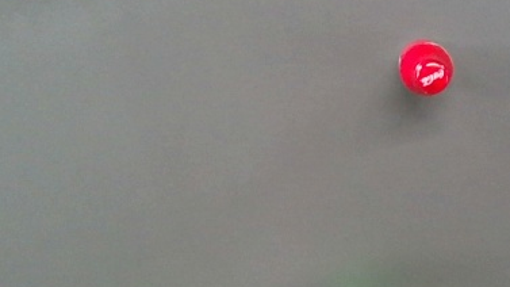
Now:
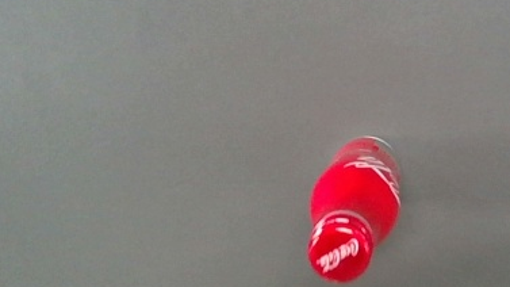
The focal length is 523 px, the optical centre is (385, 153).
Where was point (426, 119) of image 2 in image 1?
[463, 31]
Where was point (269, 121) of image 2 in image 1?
[359, 22]
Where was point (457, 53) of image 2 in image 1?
out of view
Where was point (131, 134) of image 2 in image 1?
[265, 22]
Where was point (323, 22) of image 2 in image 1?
out of view
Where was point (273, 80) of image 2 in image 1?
out of view
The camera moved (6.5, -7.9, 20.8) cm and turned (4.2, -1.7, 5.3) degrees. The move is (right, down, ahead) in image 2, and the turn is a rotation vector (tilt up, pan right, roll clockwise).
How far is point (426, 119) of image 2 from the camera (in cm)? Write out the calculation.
Match in image 1: (463, 31)
Lens distortion: small
With the camera's turn undone = (463, 31) rotated by (-4.2, 1.7, -5.3) degrees = (468, 63)
Parallax in y = 63 - 119 = -56 px
Pixels from centre = 63 - 153 = -90 px
Depth = (focal length · move down - pixels from centre · move ahead) / parallax = (523 · (-7.9) - (-90) · 20.8) / (-56) = (-4131.7 - (-1872)) / (-56) = -2259.7 / (-56) = 40.4 cm
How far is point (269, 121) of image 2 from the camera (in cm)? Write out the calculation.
Match in image 1: (359, 22)
Lens distortion: small
With the camera's turn undone = (359, 22) rotated by (-4.2, 1.7, -5.3) degrees = (365, 64)
Parallax in x = 365 - 269 = 96 px
Pixels from centre = 365 - 385 = -20 px
Depth = (focal length · move right - pixels from centre · move ahead) / parallax = (523 · 6.5 - (-20) · 20.8) / 96 = (3399.5 - (-416)) / 96 = 3815.5 / 96 = 39.7 cm
